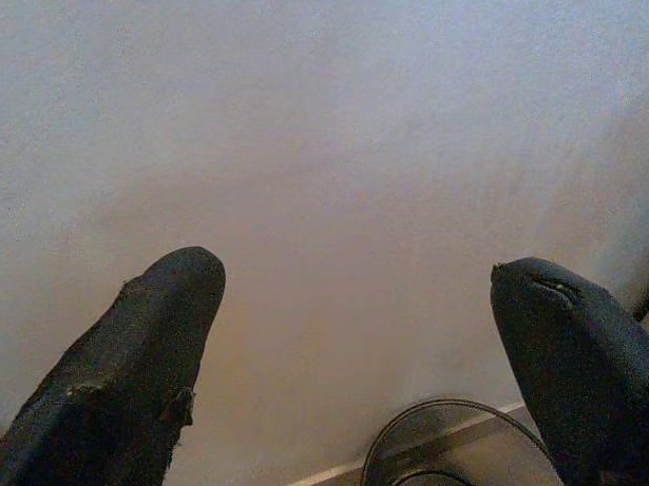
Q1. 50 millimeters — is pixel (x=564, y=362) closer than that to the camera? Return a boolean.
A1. false

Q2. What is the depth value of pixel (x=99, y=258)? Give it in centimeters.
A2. 30.2 centimeters

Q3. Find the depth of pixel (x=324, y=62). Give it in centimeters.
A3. 25.0 centimeters

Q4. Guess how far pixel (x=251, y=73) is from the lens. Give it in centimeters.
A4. 24.2 centimeters

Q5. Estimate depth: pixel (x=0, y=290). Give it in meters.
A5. 0.299 meters

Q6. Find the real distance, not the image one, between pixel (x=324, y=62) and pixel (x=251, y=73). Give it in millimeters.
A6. 43 millimeters

